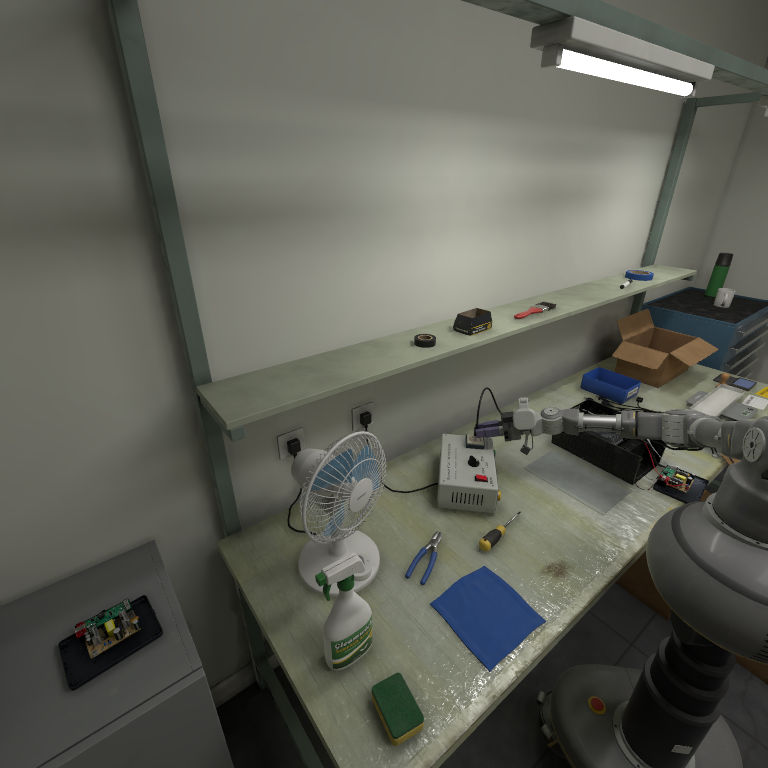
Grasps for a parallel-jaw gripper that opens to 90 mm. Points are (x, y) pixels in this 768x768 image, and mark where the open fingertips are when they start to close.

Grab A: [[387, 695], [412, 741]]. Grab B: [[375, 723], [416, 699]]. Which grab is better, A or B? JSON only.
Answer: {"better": "B", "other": "finger_hits_object"}

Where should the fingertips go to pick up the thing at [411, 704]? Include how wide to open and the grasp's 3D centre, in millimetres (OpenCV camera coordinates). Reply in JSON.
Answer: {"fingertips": [[375, 723], [414, 694]], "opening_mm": 89, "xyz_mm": [21, 610, 809]}

